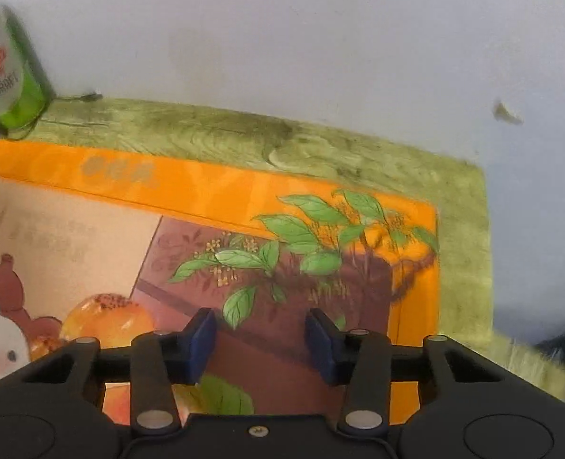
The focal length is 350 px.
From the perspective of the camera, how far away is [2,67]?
0.25 metres

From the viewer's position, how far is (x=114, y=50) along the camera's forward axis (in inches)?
11.36

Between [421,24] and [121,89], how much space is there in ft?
0.96

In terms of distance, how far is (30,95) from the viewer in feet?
0.96

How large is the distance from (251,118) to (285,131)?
0.110 feet

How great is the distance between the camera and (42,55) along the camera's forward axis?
0.29 metres

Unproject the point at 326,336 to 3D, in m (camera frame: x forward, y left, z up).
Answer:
(0.107, -0.014, -0.033)

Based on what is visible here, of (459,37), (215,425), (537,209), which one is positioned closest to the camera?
(215,425)

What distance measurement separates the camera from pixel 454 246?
23.9 cm

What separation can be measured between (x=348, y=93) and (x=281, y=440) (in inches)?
11.51

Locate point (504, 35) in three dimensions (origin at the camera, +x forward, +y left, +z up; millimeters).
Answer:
(216, -184, 156)

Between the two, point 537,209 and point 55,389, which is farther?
point 537,209

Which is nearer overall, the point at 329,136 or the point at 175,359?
the point at 175,359

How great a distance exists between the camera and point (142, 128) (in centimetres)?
29.1

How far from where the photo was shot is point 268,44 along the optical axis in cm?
27.2

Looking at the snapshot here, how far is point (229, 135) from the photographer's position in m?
0.29

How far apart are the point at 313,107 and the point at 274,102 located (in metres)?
0.04

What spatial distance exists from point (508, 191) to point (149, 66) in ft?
1.32

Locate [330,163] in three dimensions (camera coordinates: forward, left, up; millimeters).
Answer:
(273, -38, 51)

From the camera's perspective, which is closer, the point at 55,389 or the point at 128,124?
the point at 55,389

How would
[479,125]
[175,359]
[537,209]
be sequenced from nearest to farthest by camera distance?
[175,359] → [479,125] → [537,209]

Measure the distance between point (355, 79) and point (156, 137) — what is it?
0.583 feet

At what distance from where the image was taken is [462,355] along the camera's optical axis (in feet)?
0.26
